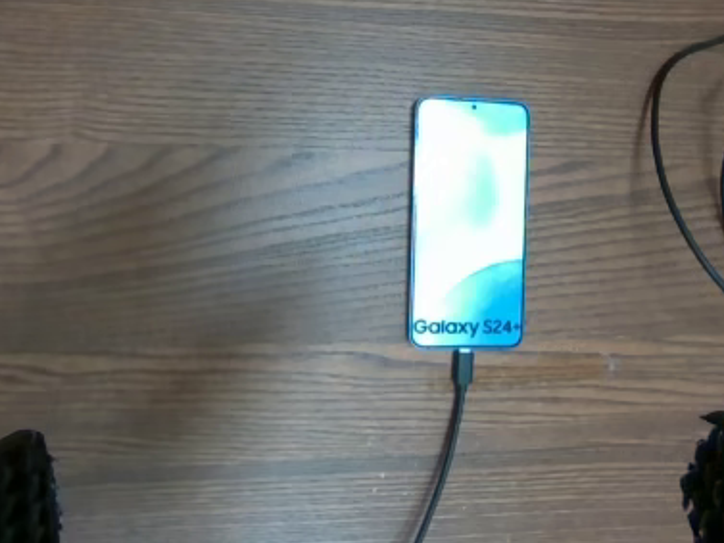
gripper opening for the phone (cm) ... 7
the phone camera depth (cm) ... 39
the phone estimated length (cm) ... 16
